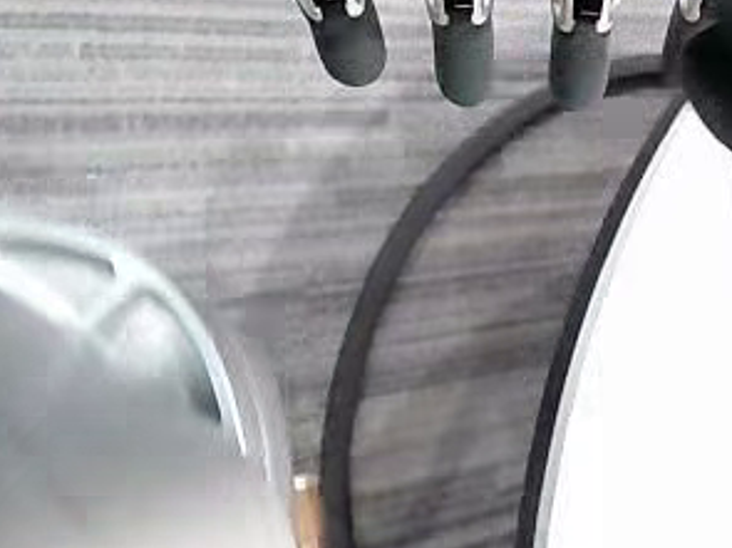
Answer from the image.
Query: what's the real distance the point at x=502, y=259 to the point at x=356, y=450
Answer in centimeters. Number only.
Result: 19.1
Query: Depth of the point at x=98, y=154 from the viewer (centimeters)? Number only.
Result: 55.0
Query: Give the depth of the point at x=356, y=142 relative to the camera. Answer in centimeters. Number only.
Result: 58.8
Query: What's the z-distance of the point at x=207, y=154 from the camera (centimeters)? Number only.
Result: 56.4
